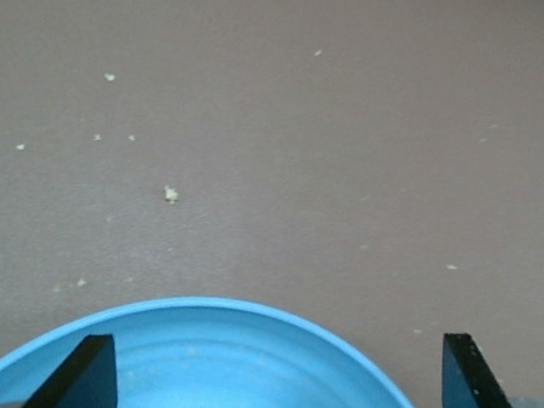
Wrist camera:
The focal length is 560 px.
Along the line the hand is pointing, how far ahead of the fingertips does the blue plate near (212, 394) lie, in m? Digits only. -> 0.019
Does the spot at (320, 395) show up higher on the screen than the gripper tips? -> no
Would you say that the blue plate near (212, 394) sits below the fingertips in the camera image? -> yes
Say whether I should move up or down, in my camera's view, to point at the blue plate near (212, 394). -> down
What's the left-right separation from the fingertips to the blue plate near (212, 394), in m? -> 0.025 left
